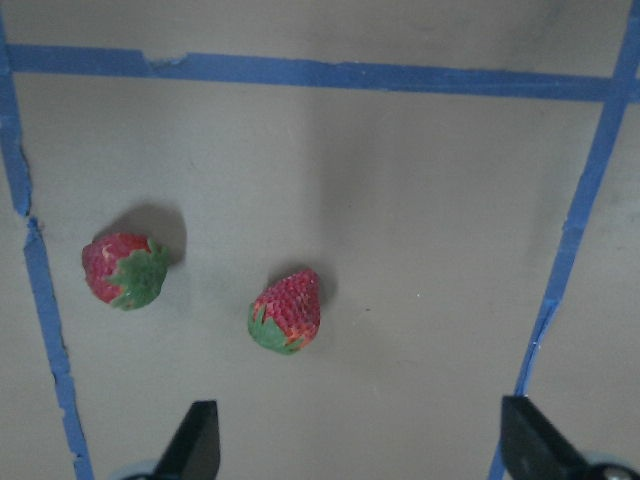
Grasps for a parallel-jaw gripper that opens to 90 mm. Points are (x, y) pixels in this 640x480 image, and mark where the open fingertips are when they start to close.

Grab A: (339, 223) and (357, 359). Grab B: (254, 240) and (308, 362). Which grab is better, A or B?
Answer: B

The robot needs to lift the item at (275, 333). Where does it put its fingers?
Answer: [[224, 303], [343, 305]]

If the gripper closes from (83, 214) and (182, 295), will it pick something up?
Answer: Yes

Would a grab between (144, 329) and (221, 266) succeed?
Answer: No

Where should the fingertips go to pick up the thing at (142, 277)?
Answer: [[57, 195], [198, 315]]

